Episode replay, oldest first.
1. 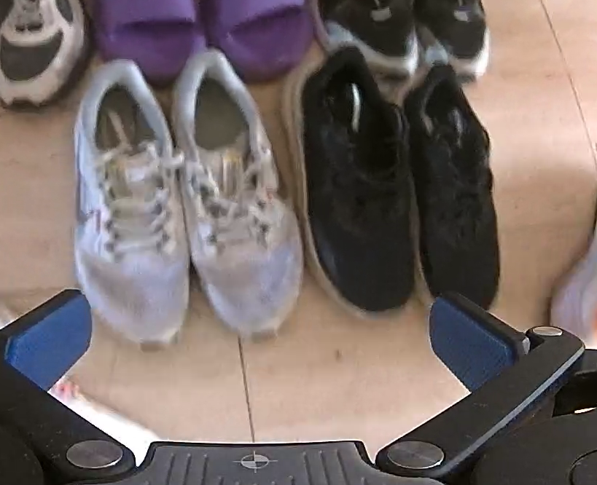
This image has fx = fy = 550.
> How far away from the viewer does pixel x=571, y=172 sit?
About 0.570m.
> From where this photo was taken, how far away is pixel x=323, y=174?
About 0.439m.
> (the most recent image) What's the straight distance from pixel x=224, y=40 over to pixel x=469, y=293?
About 0.324m.
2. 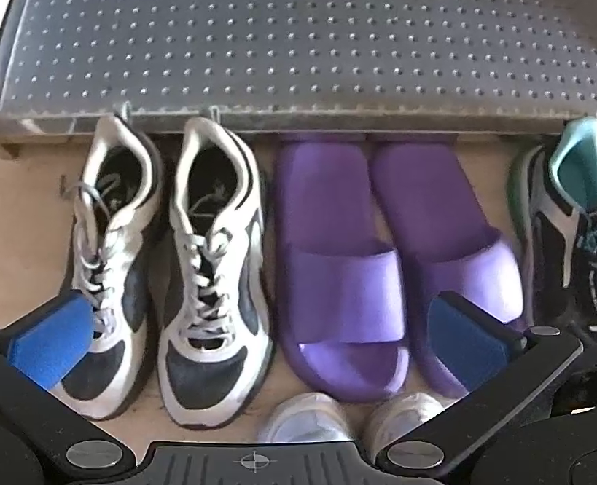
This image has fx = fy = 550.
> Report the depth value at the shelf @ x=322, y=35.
About 0.489m.
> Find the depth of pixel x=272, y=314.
About 0.444m.
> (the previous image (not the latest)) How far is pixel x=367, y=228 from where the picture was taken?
About 0.446m.
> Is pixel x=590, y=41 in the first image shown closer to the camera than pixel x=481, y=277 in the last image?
No.
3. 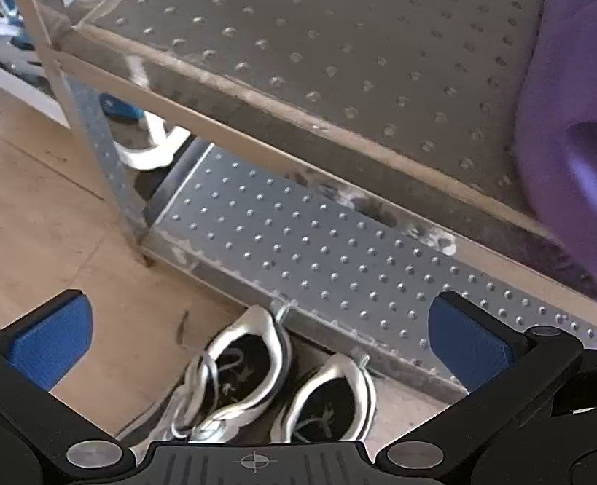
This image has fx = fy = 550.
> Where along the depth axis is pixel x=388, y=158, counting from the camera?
About 0.239m.
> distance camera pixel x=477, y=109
About 0.254m.
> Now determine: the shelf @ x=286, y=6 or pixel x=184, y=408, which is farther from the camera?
Pixel x=184, y=408.
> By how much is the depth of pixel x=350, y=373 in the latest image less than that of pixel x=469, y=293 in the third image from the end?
0.068m.
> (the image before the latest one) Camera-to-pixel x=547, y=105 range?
About 0.481m.
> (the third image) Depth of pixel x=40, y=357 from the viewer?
About 0.107m.
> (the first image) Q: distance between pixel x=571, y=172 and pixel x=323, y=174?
About 0.323m.
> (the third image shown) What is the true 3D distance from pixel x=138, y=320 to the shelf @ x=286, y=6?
About 0.344m.
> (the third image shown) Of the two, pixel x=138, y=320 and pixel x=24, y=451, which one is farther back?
Pixel x=138, y=320.
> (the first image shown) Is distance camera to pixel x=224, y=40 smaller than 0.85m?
Yes.
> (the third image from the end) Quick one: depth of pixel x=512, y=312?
About 0.525m.
